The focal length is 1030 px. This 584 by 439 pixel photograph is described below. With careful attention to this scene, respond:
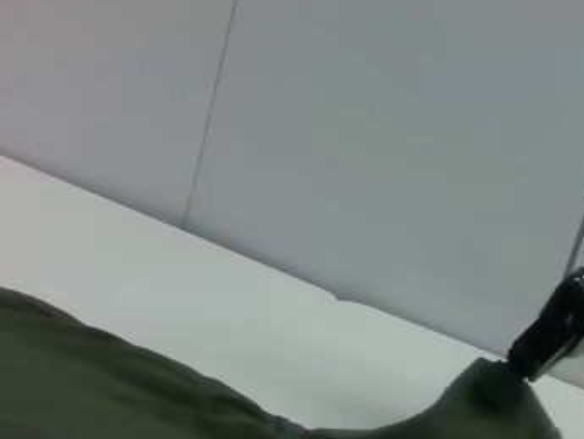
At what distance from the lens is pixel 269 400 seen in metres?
0.640

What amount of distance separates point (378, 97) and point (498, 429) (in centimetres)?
44.4

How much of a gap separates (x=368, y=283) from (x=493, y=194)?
14.4 centimetres

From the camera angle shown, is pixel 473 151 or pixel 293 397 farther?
pixel 473 151

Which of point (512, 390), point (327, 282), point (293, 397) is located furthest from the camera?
point (327, 282)

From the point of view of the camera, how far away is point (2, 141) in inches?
45.05

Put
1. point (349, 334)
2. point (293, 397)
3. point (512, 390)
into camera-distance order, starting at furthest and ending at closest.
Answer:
point (349, 334) > point (293, 397) > point (512, 390)

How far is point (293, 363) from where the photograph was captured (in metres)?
0.723

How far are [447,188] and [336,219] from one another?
4.44 inches

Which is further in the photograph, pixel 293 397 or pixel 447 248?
pixel 447 248

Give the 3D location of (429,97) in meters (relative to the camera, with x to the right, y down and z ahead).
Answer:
(0.121, -0.107, 0.918)

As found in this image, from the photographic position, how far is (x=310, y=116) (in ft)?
3.191

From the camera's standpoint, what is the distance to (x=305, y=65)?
0.973 m

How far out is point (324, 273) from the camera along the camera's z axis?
97.4cm

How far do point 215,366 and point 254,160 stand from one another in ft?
1.187

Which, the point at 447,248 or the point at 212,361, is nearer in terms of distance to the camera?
the point at 212,361

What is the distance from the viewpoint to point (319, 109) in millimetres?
968

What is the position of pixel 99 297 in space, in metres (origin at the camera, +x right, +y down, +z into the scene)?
(-0.141, 0.057, 0.753)

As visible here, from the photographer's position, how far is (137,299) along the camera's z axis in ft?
2.538

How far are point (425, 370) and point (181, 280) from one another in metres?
0.217

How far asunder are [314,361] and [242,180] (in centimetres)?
31.3

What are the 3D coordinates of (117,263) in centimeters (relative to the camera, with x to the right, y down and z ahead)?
(-14.5, 3.7, 85.9)

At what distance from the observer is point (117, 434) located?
1.744ft
